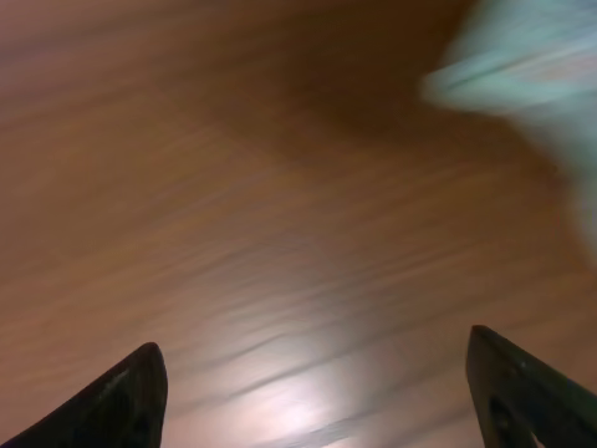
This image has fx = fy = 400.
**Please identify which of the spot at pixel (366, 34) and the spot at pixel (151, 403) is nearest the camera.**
spot at pixel (151, 403)

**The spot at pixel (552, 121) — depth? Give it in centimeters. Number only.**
16.3

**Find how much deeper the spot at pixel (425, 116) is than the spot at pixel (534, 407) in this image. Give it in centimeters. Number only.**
9.9

